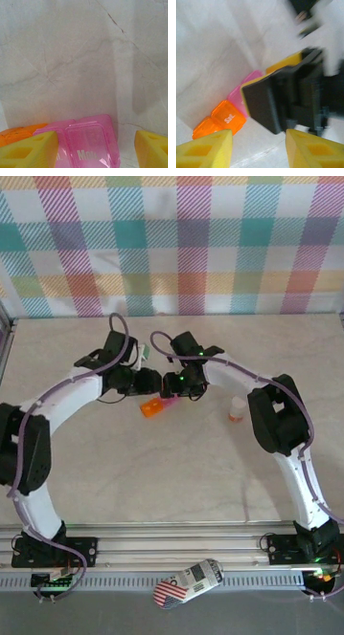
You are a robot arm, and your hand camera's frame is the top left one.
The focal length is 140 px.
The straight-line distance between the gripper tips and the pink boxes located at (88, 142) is 0.7 cm.
